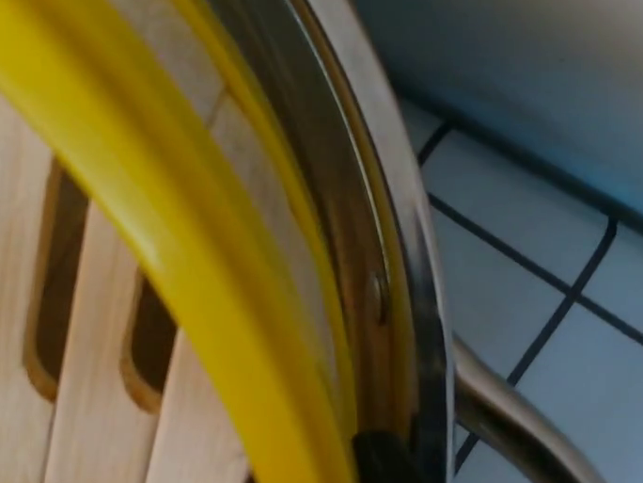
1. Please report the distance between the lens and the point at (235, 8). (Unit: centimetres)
11.9 cm, roughly.
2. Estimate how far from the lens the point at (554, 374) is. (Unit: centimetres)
Somewhere near 19.0 cm.
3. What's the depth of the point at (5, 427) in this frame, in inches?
4.6 in or so.
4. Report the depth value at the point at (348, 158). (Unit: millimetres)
Its depth is about 124 mm.
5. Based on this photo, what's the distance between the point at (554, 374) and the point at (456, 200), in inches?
Around 1.8 in, point to point.
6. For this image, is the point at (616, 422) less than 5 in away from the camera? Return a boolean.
false
